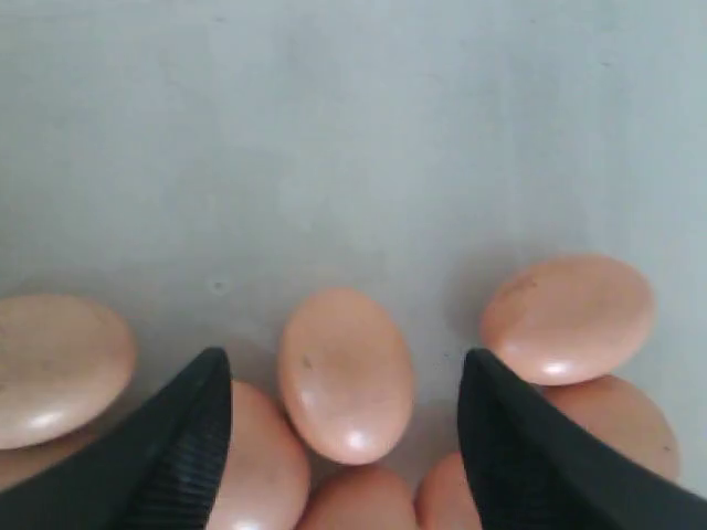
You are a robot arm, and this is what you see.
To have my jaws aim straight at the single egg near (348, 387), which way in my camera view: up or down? Down in the wrist-cam view.
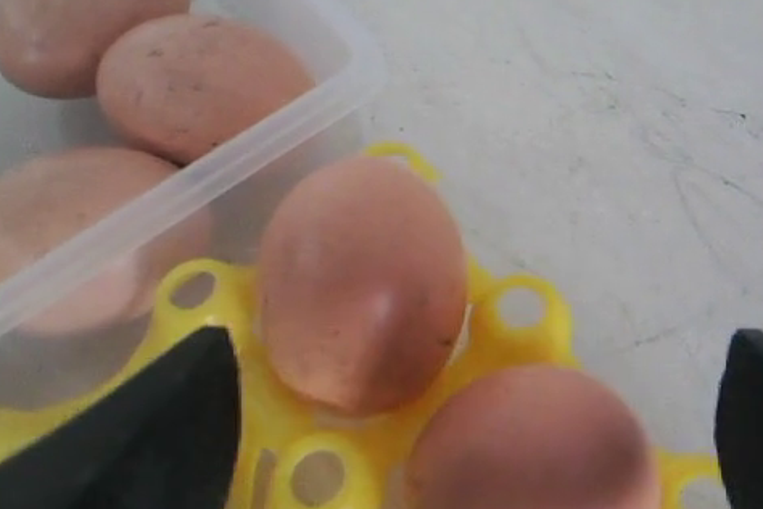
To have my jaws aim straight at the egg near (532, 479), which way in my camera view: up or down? Down in the wrist-cam view.
